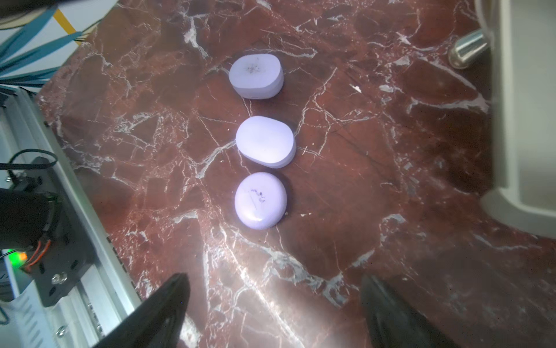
Q1. At what distance from the camera does the surface at (x=434, y=265) appear in meters?
A1. Its depth is about 0.147 m.

Q2. Given 0.091 m, is the surface at (x=329, y=231) nearer the camera than that? Reply YES or NO.
A2. NO

Q3. The surface at (x=308, y=217) closer than the surface at (x=47, y=92)? Reply YES or NO.
A3. YES

Q4. Which has the larger depth value, the surface at (x=73, y=306) or the surface at (x=247, y=329)?
A4. That would be the surface at (x=73, y=306).

Q5. For this image, determine the depth of the surface at (x=80, y=217). Measure in meters.
A5. Roughly 0.249 m.

Q6. For the log: distance between the surface at (x=73, y=306) and the surface at (x=47, y=92) in meters?
A6. The distance is about 0.363 m.

